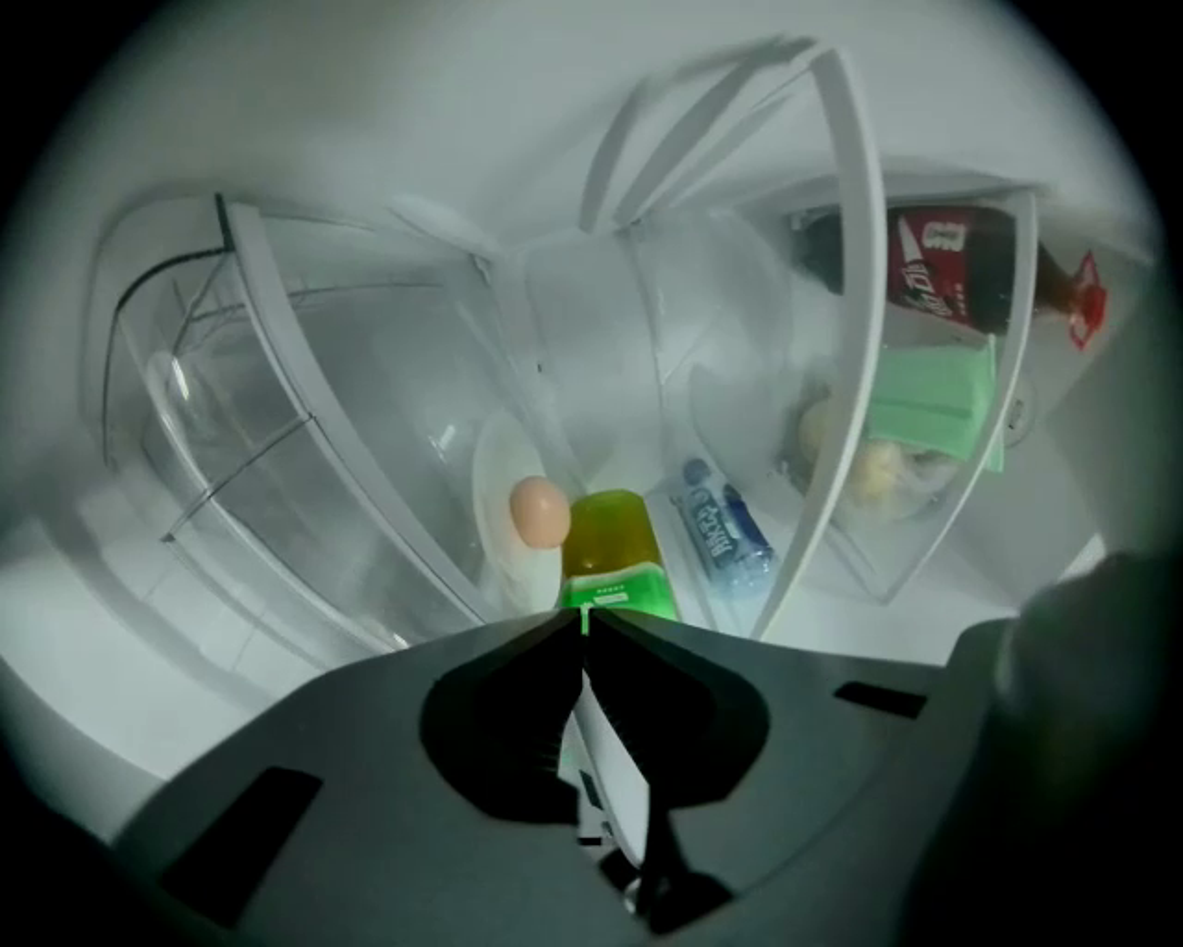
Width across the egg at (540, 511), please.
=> 4.3 cm
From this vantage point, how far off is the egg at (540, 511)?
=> 19.4 cm
